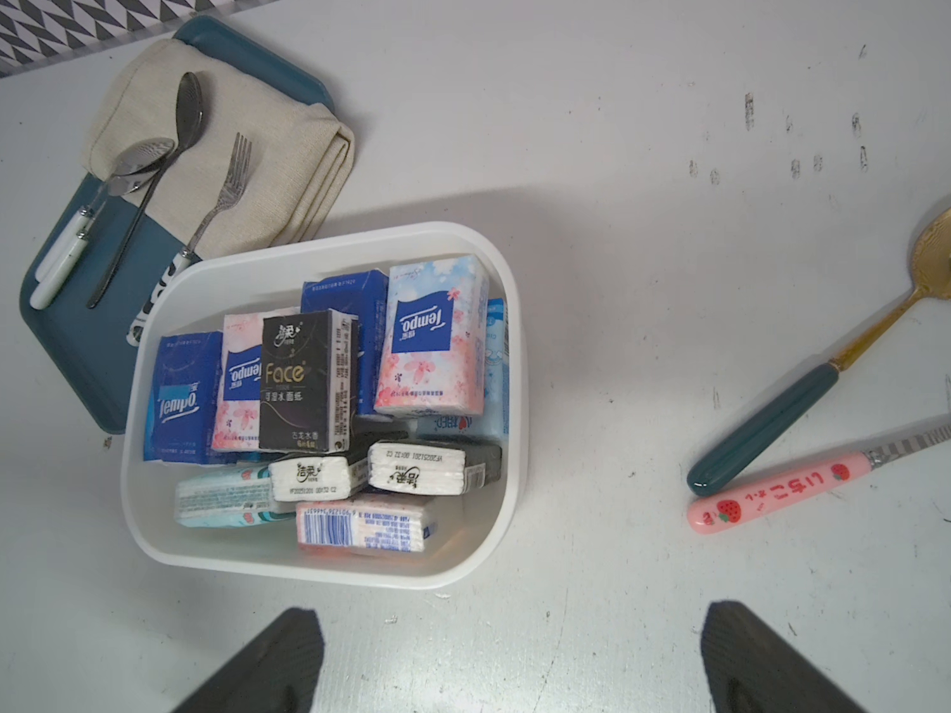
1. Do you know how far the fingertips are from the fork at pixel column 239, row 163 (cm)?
36.2 centimeters.
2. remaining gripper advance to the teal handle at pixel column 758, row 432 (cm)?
11.6 centimeters.
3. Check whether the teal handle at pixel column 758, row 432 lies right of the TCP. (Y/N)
Y.
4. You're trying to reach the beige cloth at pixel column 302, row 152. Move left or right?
Left.
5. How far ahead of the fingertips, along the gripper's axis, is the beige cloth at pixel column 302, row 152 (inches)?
10.9 inches.
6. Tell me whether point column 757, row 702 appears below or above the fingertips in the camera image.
Below.
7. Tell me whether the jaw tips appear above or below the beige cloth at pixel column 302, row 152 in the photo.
Below.
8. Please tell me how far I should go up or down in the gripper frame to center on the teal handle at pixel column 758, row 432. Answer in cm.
Down by 3.1 centimeters.
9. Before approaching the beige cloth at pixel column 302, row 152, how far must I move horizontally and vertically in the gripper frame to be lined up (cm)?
Left by 13.1 centimeters and up by 8.4 centimeters.
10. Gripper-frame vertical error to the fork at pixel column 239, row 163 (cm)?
Up by 7.7 centimeters.
